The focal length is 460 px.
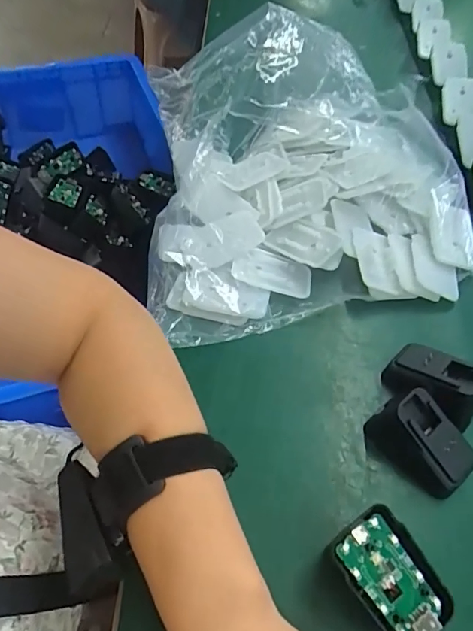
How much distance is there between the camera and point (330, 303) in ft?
1.25

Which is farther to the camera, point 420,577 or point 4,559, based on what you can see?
point 4,559

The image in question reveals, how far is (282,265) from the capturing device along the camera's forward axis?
393mm

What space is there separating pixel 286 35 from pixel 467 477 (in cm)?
39.2

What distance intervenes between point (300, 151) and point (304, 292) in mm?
167

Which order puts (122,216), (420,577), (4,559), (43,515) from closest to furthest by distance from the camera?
1. (420,577)
2. (4,559)
3. (43,515)
4. (122,216)

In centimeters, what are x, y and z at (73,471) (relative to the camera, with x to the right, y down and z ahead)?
(-9.9, 9.5, 27.7)

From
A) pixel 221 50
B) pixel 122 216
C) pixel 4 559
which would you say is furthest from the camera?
pixel 122 216

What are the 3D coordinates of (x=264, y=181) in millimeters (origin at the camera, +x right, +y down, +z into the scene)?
(26, -123, 432)

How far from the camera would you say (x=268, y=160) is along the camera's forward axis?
45.1cm

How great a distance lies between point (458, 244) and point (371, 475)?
21.5 centimetres

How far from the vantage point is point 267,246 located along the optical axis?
0.41m

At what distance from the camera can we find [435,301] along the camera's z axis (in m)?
0.38

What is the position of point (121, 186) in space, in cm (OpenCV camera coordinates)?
(-14.9, -16.6, 60.2)

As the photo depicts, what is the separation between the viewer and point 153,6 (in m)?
1.19

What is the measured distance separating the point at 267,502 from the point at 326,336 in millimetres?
141

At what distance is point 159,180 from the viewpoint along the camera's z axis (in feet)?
2.09

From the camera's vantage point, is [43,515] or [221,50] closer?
[43,515]

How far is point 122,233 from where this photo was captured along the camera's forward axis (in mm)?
598

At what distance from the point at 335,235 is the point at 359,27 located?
18.22 inches

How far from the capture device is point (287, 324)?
375 millimetres

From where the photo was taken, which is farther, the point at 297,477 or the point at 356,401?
the point at 356,401

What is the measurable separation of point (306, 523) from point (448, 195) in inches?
11.82
